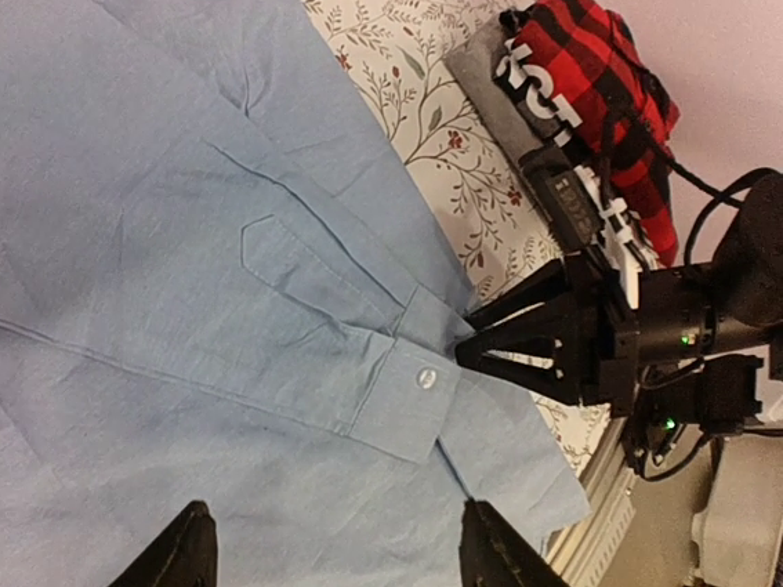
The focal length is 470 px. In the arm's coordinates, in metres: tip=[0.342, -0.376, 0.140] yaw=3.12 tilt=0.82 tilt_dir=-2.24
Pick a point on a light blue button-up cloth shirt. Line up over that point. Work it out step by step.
Light blue button-up cloth shirt: at (182, 283)
Going straight down, the gripper lands at: (184, 438)
Offset right in the image ≈ -0.003 m
Offset up in the image ≈ 0.074 m
Image right, in the arm's axes = (cos(yaw), sin(yaw)) = (cos(3.12), sin(3.12)) = (-1.000, 0.022)
Image up, in the arm's axes = (-sin(yaw), cos(yaw)) = (-0.022, -1.000)
Move = offset right × image right + offset up × image up = -0.003 × (-1.000, 0.022) + 0.074 × (-0.022, -1.000) = (0.001, -0.074) m
Target = tip + move = (0.342, -0.376) + (0.001, -0.074) = (0.343, -0.450) m
Length of the move = √(0.001² + (-0.074)²) = 0.074 m
Already lined up (within 0.02 m)? 0.074 ≥ 0.02, so no
